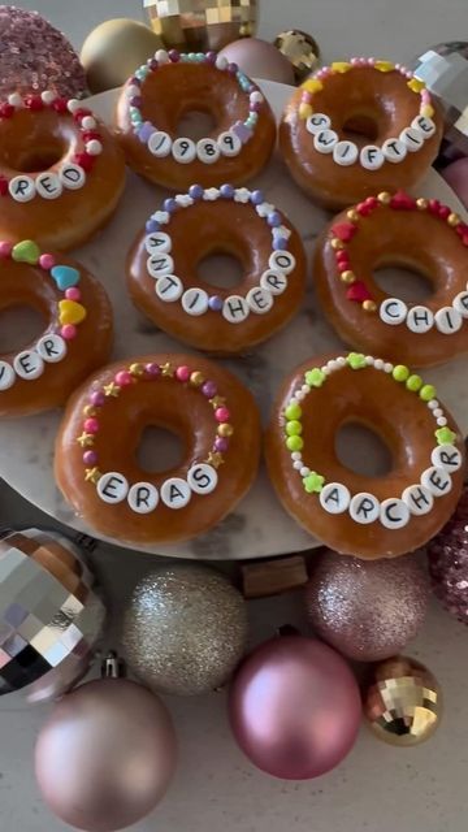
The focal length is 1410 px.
**Question:** Can you tell how far the silver glitter ornament seen at (185, 629) is from the camera? Use inches. Tell me briefly.
**Answer:** 24.0 inches or so.

**Question:** how far away is the shiny bauble seen at (105, 755) from the glazed donut seen at (120, 433)
Use inches. Answer in a sentence.
**Answer:** It comes to 5.4 inches.

**Question:** Depth reading at the glazed donut seen at (120, 433)? Use inches. Answer in a sentence.
**Answer:** The camera is 24.3 inches from the glazed donut seen at (120, 433).

**Question:** How far off is the point at (60, 497) from the silver glitter ornament seen at (185, 629)? Use inches. Tell me briefly.
**Answer:** Roughly 3.2 inches.

**Question:** Depth to the shiny bauble seen at (105, 755), please. Use inches. Tell me briefly.
**Answer:** Estimated at 23.1 inches.

**Question:** In three-dimensional space, how far apart are the point at (5, 661) and the point at (271, 494)? Use inches. Tell me briefly.
**Answer:** Just about 5.5 inches.

**Question:** For this image, determine the depth of the point at (5, 661). Use inches. Tell me briefly.
**Answer:** Roughly 23.3 inches from the viewpoint.

